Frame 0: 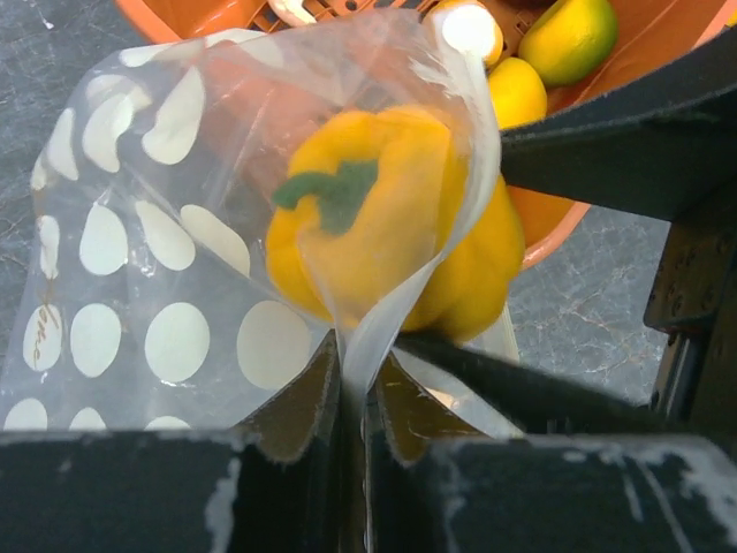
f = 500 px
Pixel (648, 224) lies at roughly 47 centimeters from the camera.
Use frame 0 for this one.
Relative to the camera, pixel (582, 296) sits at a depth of 44 centimeters.
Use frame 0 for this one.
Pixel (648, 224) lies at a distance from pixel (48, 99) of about 51 centimeters.
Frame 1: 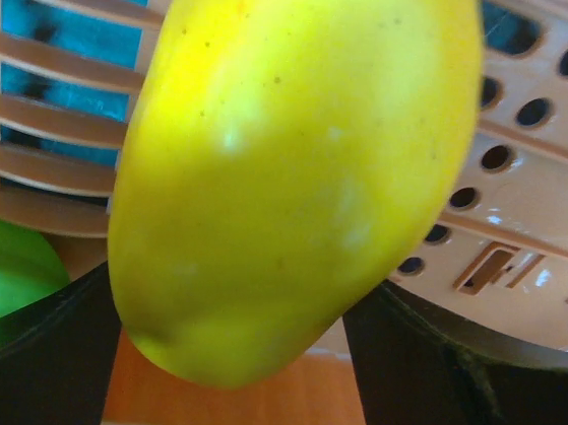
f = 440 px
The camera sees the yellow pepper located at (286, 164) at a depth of 9 centimeters.
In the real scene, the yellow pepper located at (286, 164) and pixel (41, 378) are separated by 6 centimeters, point to point.
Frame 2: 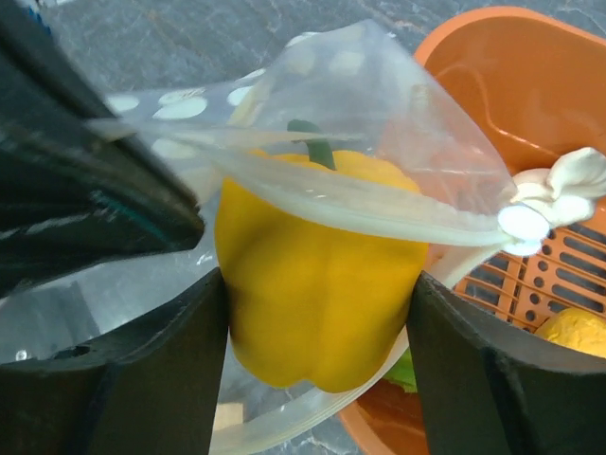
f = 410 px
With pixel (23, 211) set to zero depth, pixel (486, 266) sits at 27 centimeters.
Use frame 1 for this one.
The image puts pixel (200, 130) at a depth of 8 centimeters.
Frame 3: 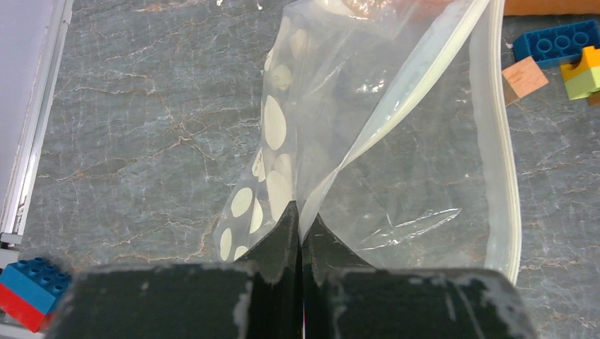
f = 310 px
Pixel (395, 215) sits 30 centimeters from the camera.
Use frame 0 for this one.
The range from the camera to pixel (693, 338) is 14 centimeters.
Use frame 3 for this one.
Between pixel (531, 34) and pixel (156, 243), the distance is 42 centimeters.
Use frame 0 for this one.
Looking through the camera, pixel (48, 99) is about 34 centimeters away.
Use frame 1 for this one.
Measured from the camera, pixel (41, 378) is 8 centimeters away.
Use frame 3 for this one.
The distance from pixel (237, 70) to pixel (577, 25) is 33 centimeters.
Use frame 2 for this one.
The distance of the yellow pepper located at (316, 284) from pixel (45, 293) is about 32 centimeters.
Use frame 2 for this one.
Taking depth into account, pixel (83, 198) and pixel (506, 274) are 35 centimeters apart.
